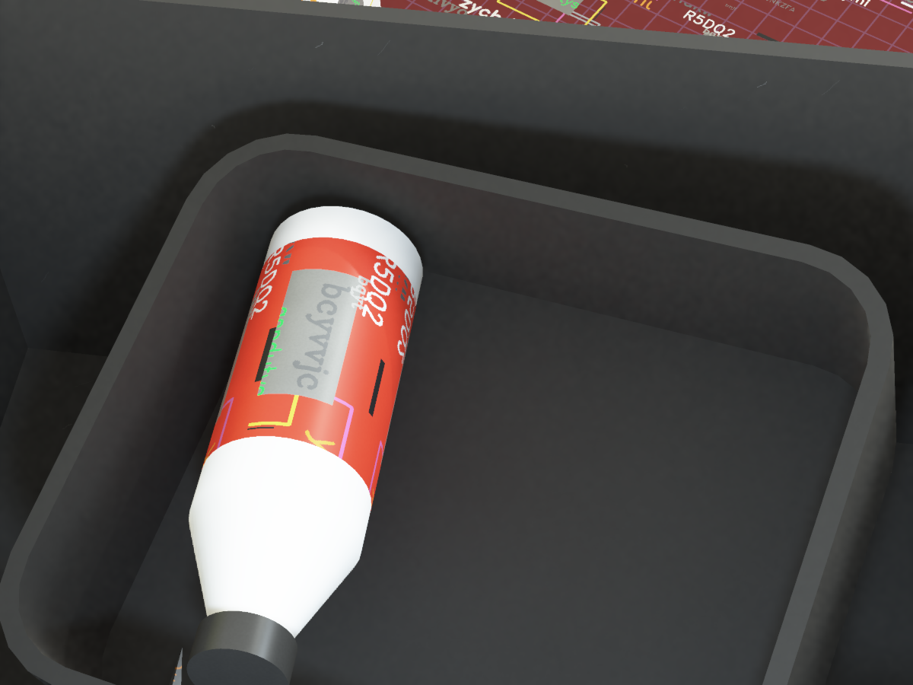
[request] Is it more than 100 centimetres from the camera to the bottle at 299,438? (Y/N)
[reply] N
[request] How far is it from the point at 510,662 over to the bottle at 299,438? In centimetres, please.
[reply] 10.3 centimetres
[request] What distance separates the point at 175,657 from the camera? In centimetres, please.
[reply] 64.4 centimetres
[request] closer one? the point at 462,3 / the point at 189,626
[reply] the point at 189,626
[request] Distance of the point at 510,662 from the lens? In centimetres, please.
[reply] 61.9 centimetres
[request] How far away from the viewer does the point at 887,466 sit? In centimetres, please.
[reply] 61.2 centimetres
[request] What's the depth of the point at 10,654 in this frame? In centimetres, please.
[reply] 75.8 centimetres
